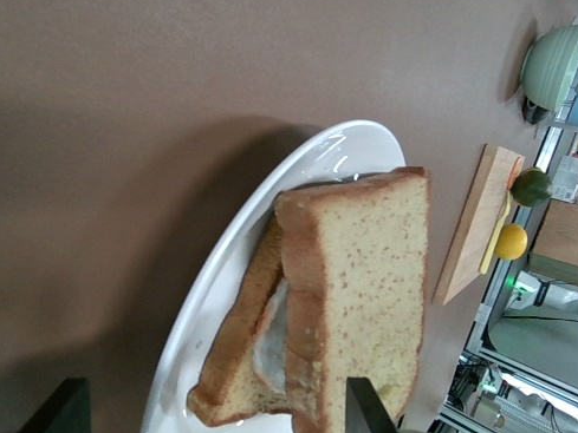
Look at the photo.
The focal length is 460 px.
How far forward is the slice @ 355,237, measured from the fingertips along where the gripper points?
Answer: 3.6 centimeters
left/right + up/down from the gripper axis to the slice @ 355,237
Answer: 5.6 centimeters right, then 5.0 centimeters up
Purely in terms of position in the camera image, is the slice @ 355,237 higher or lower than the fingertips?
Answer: higher
